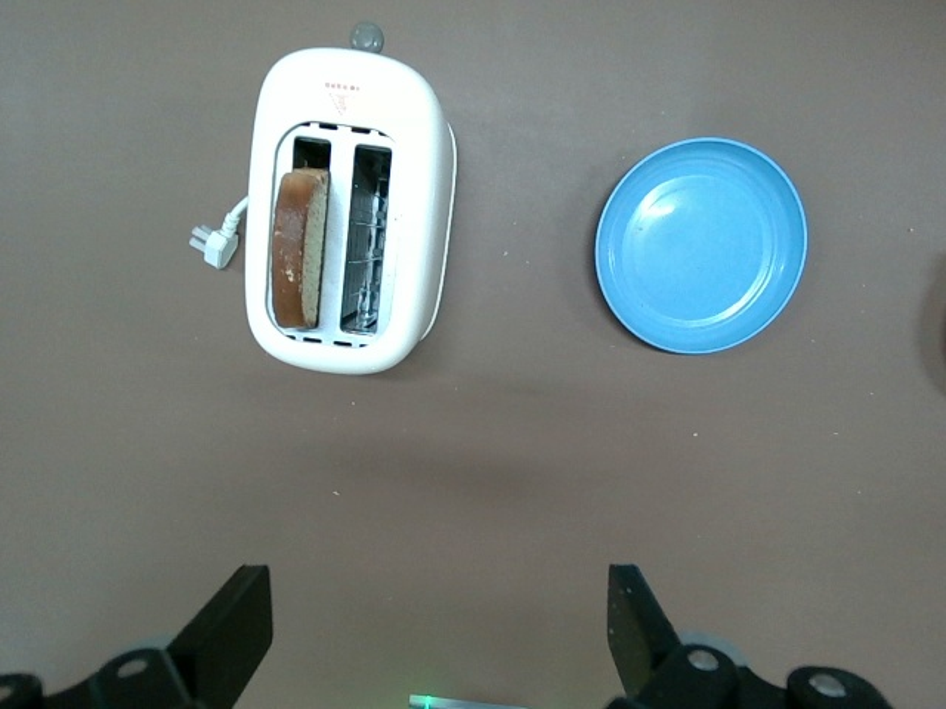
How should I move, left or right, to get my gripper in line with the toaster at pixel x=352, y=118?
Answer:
left
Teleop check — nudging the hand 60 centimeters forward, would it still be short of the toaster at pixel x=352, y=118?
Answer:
no
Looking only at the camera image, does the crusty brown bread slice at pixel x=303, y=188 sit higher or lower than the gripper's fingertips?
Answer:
higher
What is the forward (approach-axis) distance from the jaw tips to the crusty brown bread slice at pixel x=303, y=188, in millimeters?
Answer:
roughly 197 millimeters
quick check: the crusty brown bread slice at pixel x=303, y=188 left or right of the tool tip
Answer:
left
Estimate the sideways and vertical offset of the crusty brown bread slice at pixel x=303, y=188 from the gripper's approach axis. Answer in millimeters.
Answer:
96 millimeters to the left / 150 millimeters up
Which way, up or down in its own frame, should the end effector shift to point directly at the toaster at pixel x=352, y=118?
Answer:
up
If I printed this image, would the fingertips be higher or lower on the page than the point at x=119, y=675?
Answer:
higher
